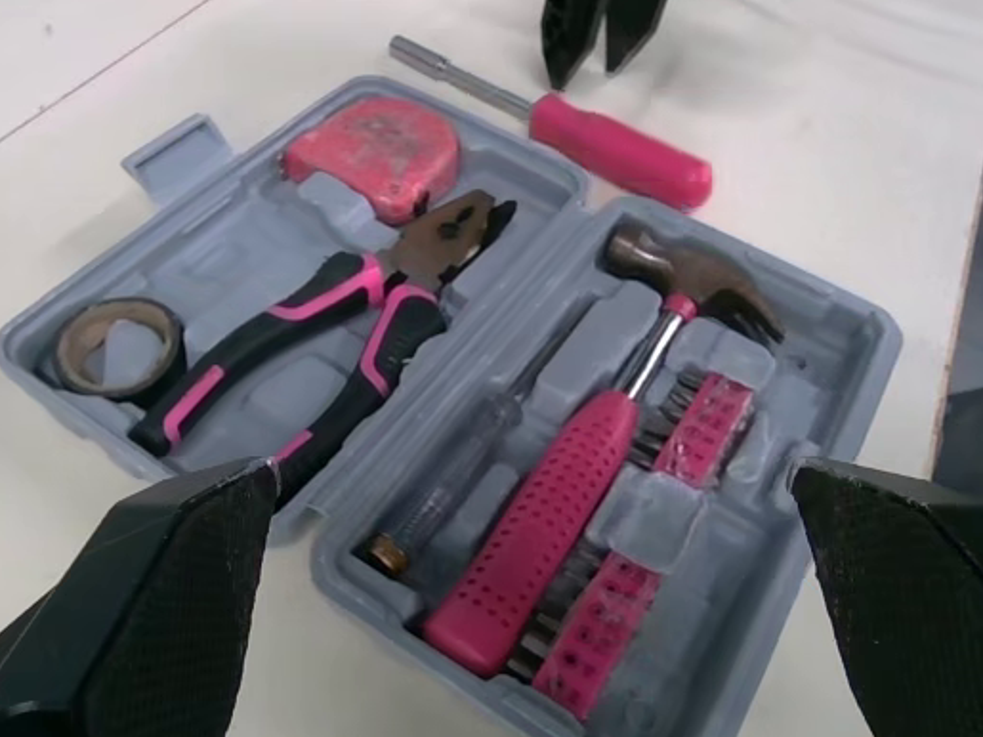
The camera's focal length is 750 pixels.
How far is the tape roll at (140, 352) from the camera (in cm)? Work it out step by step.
True span ≈ 4.4 cm
Endpoints: (59, 335), (186, 362)
Span in pixels = √((186 - 59)² + (362 - 335)²) = 130 px
Distance from the camera = focal length · true span / span in pixels = 750 · 4.4 / 130 = 25.4 cm
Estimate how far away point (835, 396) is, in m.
0.257
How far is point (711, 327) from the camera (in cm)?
26.2
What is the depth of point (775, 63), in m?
0.390
